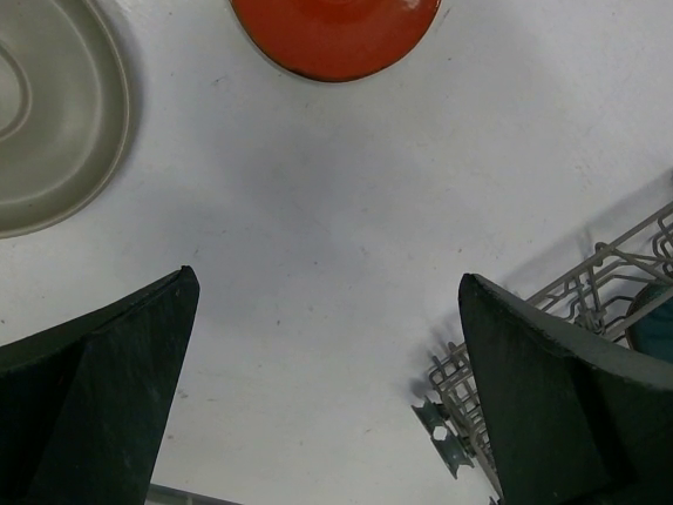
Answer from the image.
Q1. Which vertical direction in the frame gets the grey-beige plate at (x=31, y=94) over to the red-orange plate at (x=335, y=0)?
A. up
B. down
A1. A

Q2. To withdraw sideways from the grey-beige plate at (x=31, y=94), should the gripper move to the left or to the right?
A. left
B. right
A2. B

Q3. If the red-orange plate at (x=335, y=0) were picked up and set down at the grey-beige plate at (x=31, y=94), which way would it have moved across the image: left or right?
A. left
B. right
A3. A

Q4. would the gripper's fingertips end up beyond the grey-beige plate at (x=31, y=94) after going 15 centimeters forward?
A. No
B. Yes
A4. B

